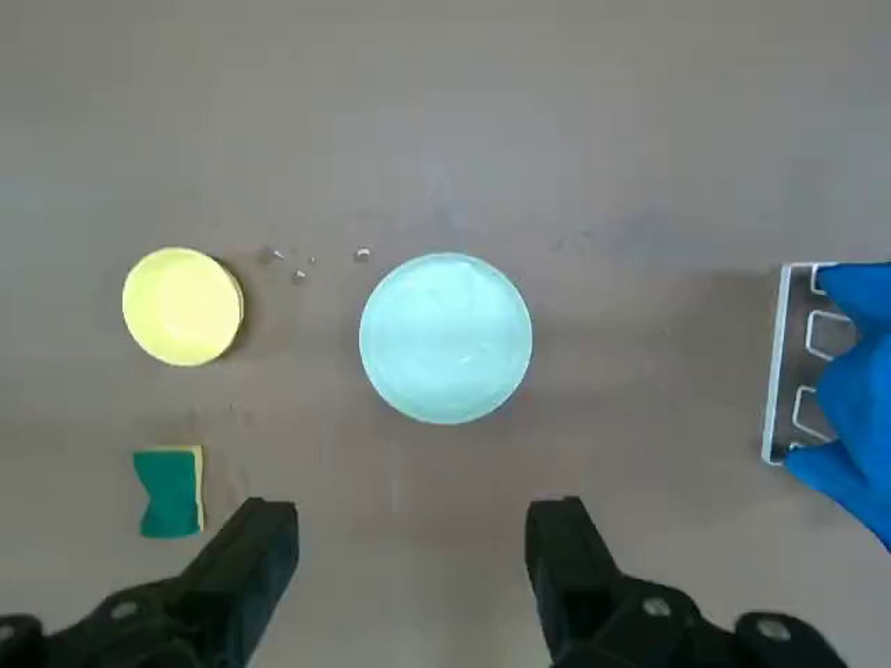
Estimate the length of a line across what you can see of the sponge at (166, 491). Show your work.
Real span ≈ 6.3 cm
Edge pixels: (147, 492), (201, 491)
Span in the image = √((201 - 147)² + (492 - 491)²) = 54 px
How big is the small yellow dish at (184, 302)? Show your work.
Real span ≈ 11.6 cm
Edge pixels: (156, 356), (206, 257)
Span in the image = √((206 - 156)² + (356 - 257)²) = 111 px
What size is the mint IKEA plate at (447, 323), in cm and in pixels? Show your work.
Real span ≈ 18.5 cm
Edge pixels: (359, 338), (532, 338)
Span in the image = 532 - 359 = 173 px
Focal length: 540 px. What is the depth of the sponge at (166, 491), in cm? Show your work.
Depth = focal length · real span / span in the image = 540 · 6.3 / 54 = 63.0 cm
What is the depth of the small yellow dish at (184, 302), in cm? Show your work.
Depth = focal length · real span / span in the image = 540 · 11.6 / 111 = 56.4 cm
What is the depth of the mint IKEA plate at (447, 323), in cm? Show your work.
Depth = focal length · real span / span in the image = 540 · 18.5 / 173 = 57.7 cm
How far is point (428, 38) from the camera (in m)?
0.537
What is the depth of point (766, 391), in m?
0.602
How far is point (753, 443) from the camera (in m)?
0.613
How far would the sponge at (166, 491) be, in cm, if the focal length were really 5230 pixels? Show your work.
Depth = focal length · real span / span in the image = 5230 · 6.3 / 54 = 610.2 cm
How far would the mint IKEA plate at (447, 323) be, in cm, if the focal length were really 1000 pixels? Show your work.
Depth = focal length · real span / span in the image = 1000 · 18.5 / 173 = 106.9 cm
